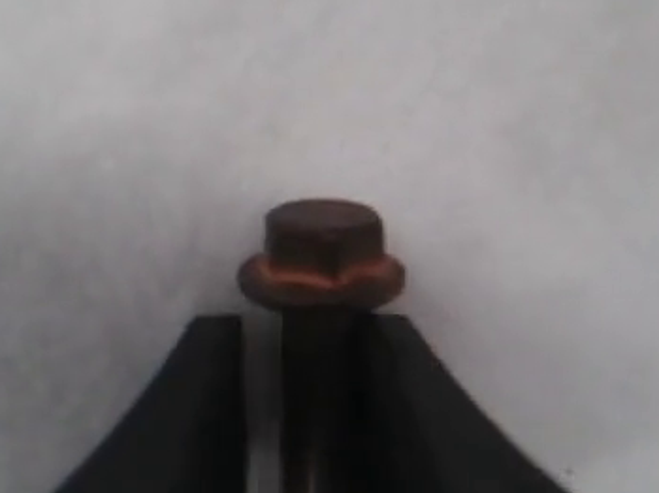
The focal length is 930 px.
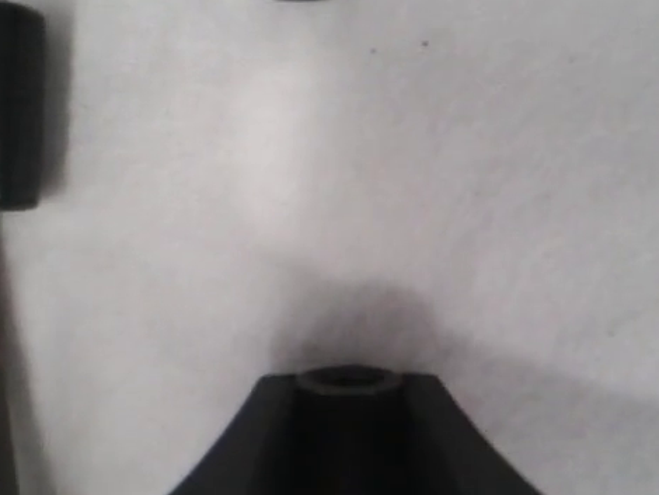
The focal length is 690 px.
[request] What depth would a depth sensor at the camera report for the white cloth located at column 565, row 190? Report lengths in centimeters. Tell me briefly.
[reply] 10.7 centimetres from the camera.
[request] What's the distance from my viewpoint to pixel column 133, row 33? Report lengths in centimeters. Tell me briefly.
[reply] It's roughly 11.1 centimetres from the lens.
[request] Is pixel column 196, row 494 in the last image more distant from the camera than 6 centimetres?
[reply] Yes.
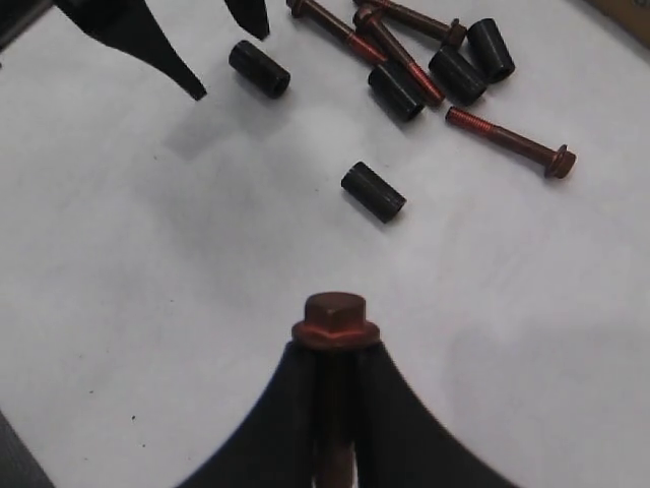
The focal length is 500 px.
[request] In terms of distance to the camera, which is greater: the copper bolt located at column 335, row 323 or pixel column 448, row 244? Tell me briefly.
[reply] Probably pixel column 448, row 244.
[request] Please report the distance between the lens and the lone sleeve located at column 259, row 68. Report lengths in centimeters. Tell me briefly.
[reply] Estimated at 28.5 centimetres.
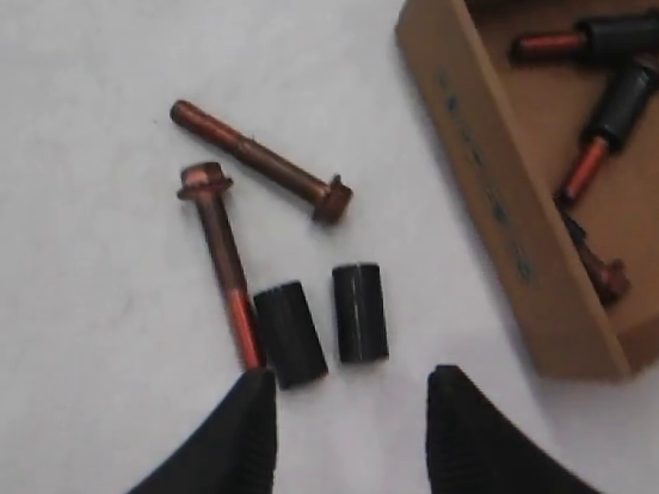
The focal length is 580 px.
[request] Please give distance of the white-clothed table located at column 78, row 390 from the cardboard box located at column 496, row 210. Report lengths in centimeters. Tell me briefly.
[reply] Estimated: 15.9 centimetres.
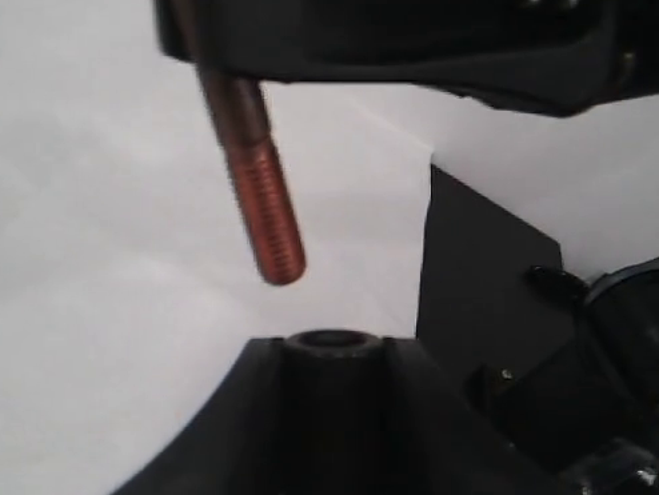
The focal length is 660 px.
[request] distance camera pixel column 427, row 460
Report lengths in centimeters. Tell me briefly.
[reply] I'd estimate 8.0 centimetres.
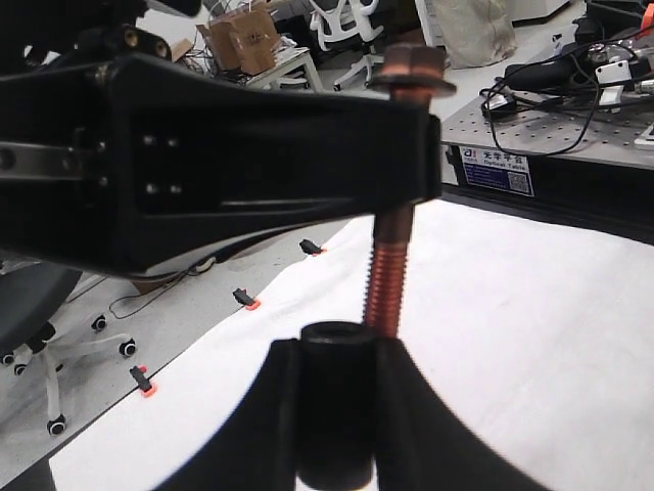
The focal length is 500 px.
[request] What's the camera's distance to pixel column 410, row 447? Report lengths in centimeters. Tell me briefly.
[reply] It's roughly 7.5 centimetres from the lens.
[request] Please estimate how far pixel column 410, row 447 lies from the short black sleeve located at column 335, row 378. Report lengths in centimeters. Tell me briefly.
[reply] approx 3.0 centimetres
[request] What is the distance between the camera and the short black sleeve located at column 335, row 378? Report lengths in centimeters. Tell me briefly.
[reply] It's 10.4 centimetres away.
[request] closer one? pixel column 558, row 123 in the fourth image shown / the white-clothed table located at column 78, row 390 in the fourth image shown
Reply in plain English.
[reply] Should be the white-clothed table located at column 78, row 390 in the fourth image shown.
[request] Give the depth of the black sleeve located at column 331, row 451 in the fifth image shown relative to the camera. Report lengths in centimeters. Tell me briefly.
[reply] I'd estimate 10.5 centimetres.
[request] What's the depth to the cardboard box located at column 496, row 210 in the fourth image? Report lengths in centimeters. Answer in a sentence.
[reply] The cardboard box located at column 496, row 210 in the fourth image sits about 21.4 centimetres away.
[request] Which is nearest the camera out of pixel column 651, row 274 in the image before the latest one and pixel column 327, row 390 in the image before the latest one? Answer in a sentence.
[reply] It looks like pixel column 327, row 390 in the image before the latest one is nearer.
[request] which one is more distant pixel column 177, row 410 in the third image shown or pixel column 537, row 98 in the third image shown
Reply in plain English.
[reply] Pixel column 537, row 98 in the third image shown, by depth.
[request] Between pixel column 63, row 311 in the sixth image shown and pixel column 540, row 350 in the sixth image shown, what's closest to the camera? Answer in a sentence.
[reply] Pixel column 540, row 350 in the sixth image shown is closer.
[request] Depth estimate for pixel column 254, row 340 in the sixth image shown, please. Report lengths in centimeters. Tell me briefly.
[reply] Maybe 63.0 centimetres.
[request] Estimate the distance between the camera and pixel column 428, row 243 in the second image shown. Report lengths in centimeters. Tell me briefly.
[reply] Around 11.1 centimetres.
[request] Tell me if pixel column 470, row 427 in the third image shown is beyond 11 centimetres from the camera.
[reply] Yes.
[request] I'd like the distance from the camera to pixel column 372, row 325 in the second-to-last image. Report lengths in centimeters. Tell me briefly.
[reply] The depth is 51.1 centimetres.
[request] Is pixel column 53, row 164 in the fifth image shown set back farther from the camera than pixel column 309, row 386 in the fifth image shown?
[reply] Yes.
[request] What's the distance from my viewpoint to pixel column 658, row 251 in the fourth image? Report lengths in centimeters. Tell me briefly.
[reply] About 24.7 centimetres.
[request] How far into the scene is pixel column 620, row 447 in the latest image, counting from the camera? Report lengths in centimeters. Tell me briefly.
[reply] The depth is 37.0 centimetres.
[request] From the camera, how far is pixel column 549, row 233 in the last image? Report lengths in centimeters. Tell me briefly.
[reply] Around 59.1 centimetres.
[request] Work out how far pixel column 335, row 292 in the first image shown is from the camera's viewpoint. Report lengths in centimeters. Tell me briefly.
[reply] 10.7 centimetres, roughly.
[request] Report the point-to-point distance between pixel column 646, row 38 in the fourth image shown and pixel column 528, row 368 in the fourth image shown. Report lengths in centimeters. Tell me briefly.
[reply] Somewhere around 14.7 centimetres.
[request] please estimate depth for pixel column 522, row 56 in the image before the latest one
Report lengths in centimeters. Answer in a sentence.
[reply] The camera is 9.2 centimetres from pixel column 522, row 56 in the image before the latest one.
